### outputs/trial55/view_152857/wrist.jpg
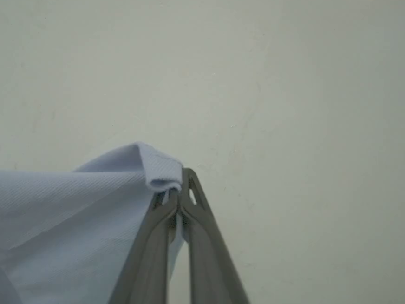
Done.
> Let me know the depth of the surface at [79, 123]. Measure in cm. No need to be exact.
The surface at [79, 123] sits about 25 cm away.
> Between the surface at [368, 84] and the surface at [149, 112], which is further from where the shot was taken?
The surface at [368, 84].
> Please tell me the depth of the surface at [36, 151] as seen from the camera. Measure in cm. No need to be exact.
Around 25 cm.
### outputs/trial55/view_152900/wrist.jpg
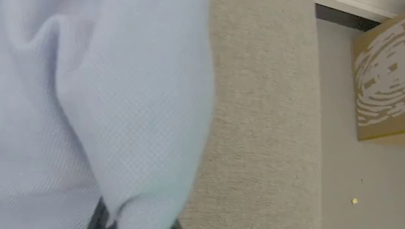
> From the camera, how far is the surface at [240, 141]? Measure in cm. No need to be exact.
Roughly 24 cm from the viewpoint.
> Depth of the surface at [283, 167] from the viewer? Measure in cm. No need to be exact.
It's roughly 25 cm from the lens.
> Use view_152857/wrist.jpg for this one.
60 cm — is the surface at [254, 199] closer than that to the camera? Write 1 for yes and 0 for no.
1
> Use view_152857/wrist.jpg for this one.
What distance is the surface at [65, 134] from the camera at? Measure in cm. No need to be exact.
Looks like 25 cm.
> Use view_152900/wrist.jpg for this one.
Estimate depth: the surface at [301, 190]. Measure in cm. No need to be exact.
25 cm, roughly.
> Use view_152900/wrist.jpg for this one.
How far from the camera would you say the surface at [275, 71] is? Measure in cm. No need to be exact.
27 cm.
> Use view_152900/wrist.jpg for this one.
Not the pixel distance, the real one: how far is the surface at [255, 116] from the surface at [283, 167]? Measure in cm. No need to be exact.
It comes to 4 cm.
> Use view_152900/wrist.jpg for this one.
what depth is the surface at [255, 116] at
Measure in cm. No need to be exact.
About 26 cm from the camera.
